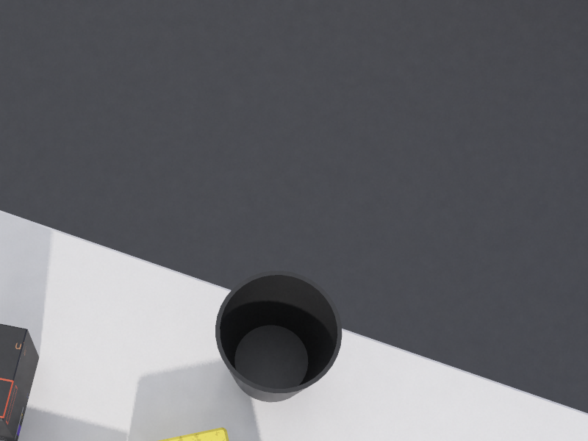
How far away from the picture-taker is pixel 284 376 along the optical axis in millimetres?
904

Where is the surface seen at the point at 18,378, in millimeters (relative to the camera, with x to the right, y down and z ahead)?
(-178, 102, 834)

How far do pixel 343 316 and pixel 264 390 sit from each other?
838 millimetres

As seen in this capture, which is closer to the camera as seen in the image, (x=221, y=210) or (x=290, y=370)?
(x=290, y=370)

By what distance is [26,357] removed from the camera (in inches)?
33.41

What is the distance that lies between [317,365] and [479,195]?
0.899 metres

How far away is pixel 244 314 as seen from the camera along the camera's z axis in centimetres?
88.2

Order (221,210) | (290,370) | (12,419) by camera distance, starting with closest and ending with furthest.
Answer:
(12,419), (290,370), (221,210)

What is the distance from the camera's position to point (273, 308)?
89.2 centimetres

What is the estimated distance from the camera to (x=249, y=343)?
0.910 metres

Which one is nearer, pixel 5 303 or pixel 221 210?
pixel 5 303

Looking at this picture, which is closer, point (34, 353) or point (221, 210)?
point (34, 353)

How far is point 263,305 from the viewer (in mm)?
886

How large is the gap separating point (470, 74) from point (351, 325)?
405 mm

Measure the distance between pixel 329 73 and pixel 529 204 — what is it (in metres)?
0.327

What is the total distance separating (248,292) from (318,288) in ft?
0.157

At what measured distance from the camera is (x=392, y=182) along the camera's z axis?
1.726 metres

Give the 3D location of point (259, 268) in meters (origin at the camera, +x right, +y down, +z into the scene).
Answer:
(-0.044, 0.062, 1.669)

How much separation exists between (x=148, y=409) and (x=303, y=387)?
129 mm

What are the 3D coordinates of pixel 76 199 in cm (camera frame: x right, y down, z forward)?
(-28.5, -2.7, 168.2)

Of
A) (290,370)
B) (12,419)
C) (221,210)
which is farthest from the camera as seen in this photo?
(221,210)

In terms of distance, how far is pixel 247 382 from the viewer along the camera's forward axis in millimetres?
822

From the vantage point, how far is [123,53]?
1.763 m
